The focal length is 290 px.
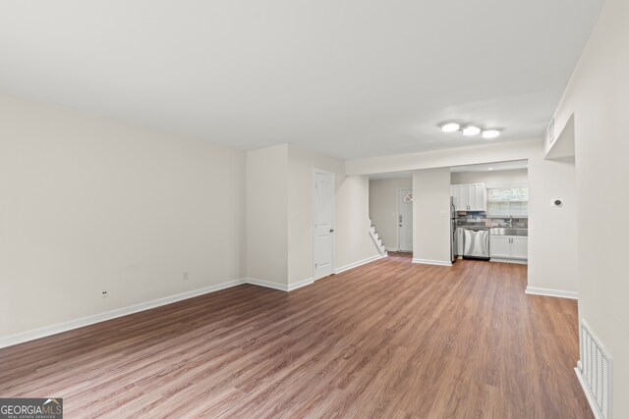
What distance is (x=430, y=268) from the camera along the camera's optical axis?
6879 millimetres

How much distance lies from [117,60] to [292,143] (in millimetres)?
3054

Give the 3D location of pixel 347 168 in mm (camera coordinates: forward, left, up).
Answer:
(6797, -780, 978)

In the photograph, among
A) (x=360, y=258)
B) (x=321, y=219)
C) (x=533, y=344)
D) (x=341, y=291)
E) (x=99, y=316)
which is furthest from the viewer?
(x=360, y=258)

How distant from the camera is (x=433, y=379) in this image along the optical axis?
2352mm

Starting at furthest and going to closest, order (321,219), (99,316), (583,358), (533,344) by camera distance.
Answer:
1. (321,219)
2. (99,316)
3. (533,344)
4. (583,358)

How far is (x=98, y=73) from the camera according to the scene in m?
2.54

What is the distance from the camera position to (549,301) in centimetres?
434

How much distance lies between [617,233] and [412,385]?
1695 mm

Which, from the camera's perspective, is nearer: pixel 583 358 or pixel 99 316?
pixel 583 358

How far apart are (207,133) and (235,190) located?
127 centimetres

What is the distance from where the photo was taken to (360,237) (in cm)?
742

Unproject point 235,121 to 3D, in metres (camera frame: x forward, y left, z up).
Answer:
(3.87, 1.07, 1.19)

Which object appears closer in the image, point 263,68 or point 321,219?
point 263,68

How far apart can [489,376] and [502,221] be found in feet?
23.7

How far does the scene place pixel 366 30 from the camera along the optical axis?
196 centimetres

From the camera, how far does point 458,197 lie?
28.5ft

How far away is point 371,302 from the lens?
14.4 ft

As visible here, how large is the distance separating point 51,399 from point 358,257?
603cm

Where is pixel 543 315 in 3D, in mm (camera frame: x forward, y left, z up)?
(3768, -3002, -1394)

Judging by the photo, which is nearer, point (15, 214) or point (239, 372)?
point (239, 372)

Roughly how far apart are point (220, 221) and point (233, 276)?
108cm

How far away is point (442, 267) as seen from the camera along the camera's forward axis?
698cm
